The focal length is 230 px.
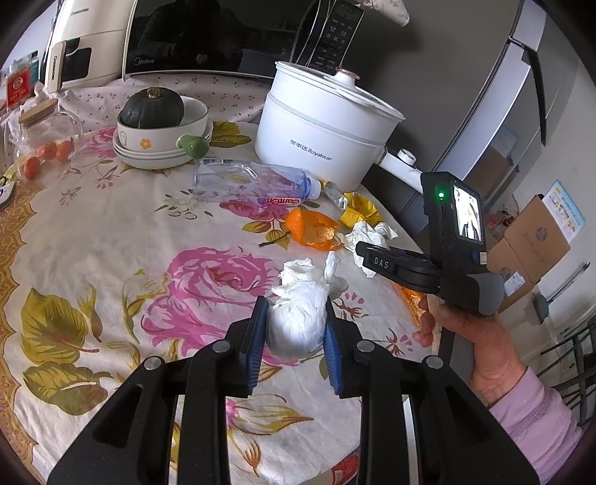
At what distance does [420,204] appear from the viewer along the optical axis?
0.47 meters

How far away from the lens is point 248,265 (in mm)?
244

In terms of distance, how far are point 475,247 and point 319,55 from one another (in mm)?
464

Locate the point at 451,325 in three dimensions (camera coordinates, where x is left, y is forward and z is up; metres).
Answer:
(-0.113, 0.128, -0.056)

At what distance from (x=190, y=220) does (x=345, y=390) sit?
250 mm

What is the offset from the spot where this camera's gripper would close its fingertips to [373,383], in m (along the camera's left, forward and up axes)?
(-0.025, -0.071, -0.008)

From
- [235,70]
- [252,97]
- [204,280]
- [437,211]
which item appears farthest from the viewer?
[252,97]

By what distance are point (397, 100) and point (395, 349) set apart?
0.56 m

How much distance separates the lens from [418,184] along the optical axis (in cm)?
36.3

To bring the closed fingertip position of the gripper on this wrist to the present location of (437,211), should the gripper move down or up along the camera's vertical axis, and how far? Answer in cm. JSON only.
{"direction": "up", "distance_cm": 6.2}

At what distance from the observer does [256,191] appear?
28.1cm

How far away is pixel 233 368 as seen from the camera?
0.235 ft

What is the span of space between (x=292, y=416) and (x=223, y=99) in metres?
0.55

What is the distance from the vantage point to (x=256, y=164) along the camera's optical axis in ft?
0.93

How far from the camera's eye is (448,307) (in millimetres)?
135

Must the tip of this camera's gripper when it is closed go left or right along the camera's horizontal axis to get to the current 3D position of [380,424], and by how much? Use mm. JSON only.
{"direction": "right", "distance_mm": 24}

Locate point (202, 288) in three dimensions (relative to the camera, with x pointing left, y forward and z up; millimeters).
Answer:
(88, 207, -40)

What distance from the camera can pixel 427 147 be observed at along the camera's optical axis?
1.393ft

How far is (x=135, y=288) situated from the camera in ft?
0.60

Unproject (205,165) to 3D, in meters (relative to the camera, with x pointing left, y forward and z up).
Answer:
(0.111, 0.262, 0.102)

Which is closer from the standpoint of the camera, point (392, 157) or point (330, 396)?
point (330, 396)

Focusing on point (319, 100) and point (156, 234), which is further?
point (319, 100)

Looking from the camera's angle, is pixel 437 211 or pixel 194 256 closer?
pixel 437 211

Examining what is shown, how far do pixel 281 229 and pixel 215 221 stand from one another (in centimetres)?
8.6

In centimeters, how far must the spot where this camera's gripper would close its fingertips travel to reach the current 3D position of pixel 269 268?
12.3

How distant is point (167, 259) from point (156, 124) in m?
0.19

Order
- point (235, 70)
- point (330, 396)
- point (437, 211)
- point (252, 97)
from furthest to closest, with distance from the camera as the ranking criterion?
point (252, 97)
point (235, 70)
point (330, 396)
point (437, 211)
